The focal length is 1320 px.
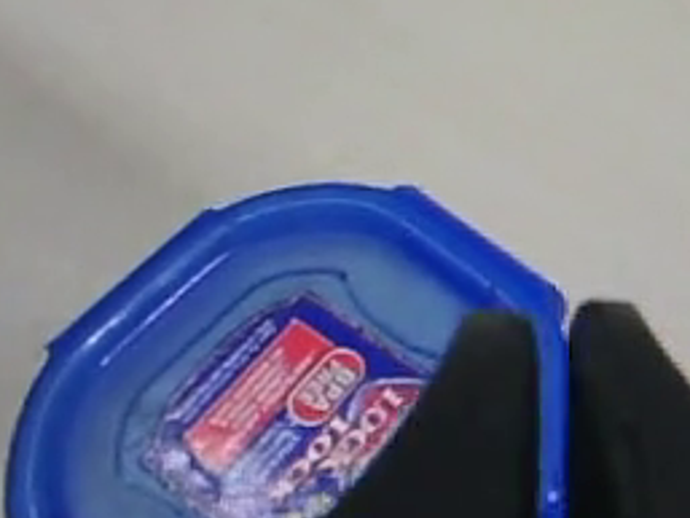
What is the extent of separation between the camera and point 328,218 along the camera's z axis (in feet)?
0.77

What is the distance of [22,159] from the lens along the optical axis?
49.4 centimetres

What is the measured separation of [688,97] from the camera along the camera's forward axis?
1.480ft

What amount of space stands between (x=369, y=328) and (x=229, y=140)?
265mm

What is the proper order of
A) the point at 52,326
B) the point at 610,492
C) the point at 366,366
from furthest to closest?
the point at 52,326, the point at 366,366, the point at 610,492

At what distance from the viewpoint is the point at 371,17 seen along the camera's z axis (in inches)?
19.72

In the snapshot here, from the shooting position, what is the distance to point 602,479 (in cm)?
9.1

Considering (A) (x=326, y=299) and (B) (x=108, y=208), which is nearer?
(A) (x=326, y=299)

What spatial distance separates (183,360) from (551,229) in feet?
0.75

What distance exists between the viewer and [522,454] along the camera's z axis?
0.09 m

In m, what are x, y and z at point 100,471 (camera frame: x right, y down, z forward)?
(-0.037, 0.032, 0.218)

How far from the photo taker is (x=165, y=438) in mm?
219

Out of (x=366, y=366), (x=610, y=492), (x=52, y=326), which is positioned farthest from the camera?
(x=52, y=326)

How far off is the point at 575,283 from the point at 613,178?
4.3 cm

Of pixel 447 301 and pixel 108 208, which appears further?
pixel 108 208

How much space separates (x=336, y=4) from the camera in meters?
0.51

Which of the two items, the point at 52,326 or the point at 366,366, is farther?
the point at 52,326

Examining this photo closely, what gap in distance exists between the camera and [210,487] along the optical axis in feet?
0.70

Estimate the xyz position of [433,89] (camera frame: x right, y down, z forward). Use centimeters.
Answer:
(3.1, -6.1, 47.4)

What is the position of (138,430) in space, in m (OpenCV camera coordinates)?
(-0.032, 0.027, 0.220)

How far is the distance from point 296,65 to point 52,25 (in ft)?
0.35

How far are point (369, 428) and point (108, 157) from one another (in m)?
0.29
